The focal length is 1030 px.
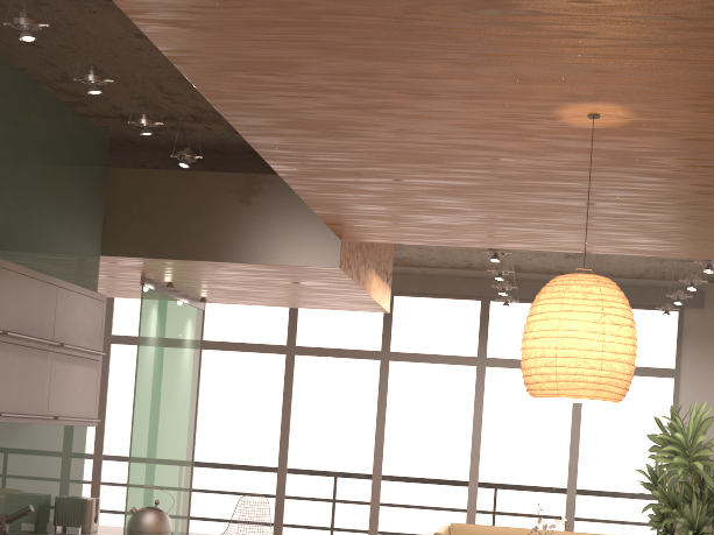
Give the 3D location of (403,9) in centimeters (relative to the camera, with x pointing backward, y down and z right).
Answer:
(-304, -72, 14)

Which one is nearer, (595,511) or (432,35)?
(432,35)

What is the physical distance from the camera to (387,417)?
10733 mm

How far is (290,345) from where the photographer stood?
11.0 meters

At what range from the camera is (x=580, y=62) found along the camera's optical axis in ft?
10.8

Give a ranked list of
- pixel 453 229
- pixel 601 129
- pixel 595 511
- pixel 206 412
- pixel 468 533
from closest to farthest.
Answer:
pixel 601 129
pixel 453 229
pixel 468 533
pixel 595 511
pixel 206 412

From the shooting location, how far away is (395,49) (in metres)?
3.34

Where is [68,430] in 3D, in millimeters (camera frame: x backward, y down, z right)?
(-6387, 1003, -1769)

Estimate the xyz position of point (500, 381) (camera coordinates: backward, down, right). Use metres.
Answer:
(-10.59, 1.18, 1.49)

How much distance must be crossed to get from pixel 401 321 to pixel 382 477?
1.66 meters

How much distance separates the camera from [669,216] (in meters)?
5.17

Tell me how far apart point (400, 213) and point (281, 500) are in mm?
5898

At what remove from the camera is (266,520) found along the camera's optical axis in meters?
10.5

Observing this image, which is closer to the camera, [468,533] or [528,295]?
[468,533]

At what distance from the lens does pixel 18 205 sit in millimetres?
5812

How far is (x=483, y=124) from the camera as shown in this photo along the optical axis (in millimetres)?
3994

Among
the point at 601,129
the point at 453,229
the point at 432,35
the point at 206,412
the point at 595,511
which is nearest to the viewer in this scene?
the point at 432,35

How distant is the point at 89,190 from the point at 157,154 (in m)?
0.78

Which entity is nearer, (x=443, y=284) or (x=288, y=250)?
(x=288, y=250)

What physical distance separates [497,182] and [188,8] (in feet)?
6.61

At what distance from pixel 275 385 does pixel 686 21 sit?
8.50m

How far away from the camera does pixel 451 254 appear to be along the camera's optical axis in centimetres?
1007

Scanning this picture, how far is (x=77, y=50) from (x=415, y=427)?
6.20 meters
